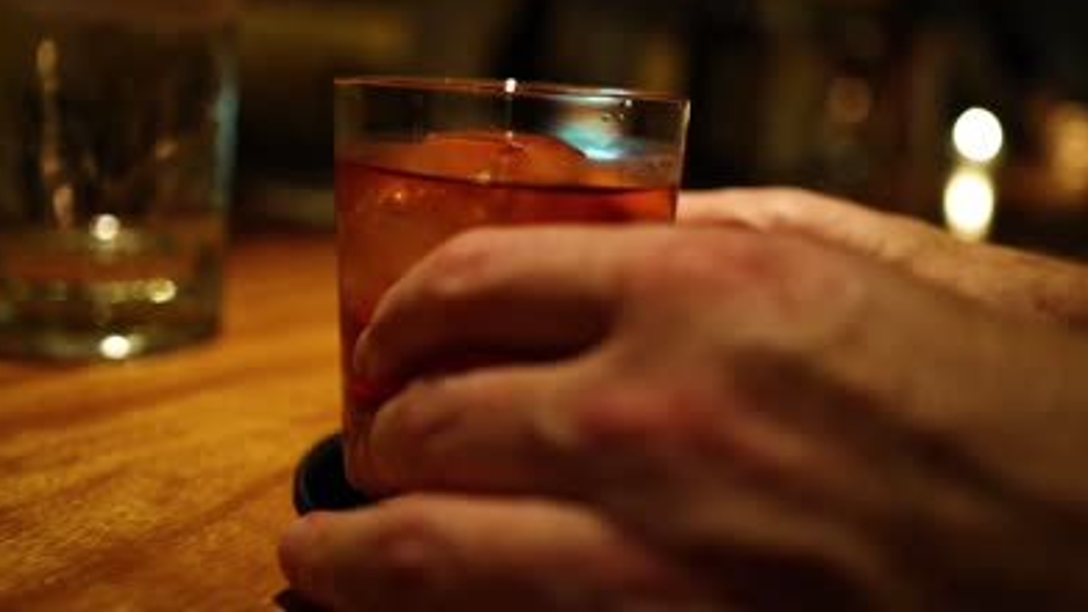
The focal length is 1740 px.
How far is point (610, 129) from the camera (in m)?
0.406
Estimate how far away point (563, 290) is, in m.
0.337
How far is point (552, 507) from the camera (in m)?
0.331
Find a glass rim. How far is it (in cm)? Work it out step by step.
Pixel: (510, 87)
Opposite edges: (335, 79), (688, 101)
Apparent size = sqrt((688 - 335)^2 + (101 - 79)^2) = 354 px
Actual size ≈ 8.3 cm
Depth = focal length * actual size / apparent size = 1740 * 8.3 / 354 = 40.8 cm
